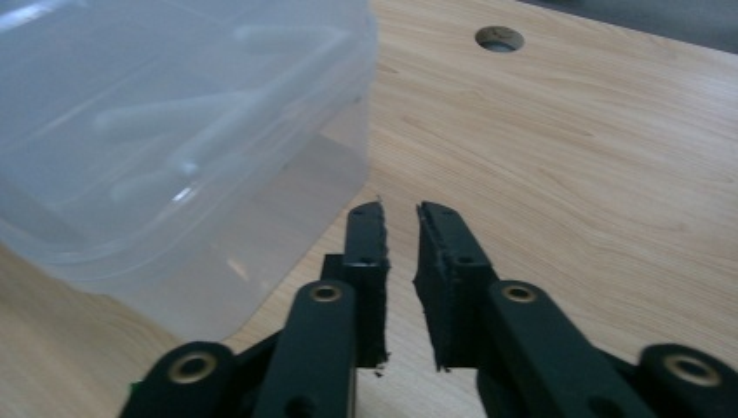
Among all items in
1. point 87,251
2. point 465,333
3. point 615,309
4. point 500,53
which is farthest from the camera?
point 500,53

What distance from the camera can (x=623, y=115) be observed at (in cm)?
31.8

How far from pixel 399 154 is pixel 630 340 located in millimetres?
190

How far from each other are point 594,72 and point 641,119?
0.068m

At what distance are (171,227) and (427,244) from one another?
9.4 cm

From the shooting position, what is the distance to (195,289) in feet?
0.576

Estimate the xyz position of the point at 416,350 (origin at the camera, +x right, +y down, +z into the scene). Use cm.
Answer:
(2.7, 7.9, 20.9)

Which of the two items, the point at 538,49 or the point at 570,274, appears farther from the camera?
the point at 538,49

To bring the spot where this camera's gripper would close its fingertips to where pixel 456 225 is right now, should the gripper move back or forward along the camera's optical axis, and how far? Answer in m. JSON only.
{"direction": "back", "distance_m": 0.020}

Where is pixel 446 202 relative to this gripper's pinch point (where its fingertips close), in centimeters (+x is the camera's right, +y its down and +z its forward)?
(4.7, -1.1, 15.6)

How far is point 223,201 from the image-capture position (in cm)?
14.8

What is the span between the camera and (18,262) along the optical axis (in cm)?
24.7

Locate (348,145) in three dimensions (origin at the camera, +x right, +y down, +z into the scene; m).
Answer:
(-0.012, -0.040, 0.238)

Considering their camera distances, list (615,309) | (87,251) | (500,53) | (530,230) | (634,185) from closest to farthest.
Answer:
(87,251)
(615,309)
(530,230)
(634,185)
(500,53)

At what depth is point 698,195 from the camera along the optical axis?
0.267m

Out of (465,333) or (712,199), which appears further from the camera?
(712,199)

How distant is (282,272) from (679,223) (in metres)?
0.266

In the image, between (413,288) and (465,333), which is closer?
(465,333)

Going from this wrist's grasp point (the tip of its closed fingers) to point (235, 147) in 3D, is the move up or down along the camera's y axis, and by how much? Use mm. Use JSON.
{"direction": "up", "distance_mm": 30}

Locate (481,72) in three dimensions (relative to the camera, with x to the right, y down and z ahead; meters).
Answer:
(0.107, -0.129, 0.357)

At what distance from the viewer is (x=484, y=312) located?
0.232 ft

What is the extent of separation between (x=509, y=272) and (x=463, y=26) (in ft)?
0.947

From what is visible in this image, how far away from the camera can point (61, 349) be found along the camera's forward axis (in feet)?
0.699

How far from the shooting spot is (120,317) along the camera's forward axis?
22.3cm

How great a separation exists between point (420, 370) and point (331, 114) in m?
0.142

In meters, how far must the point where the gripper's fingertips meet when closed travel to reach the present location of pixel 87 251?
0.107

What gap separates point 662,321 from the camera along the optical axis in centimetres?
21.6
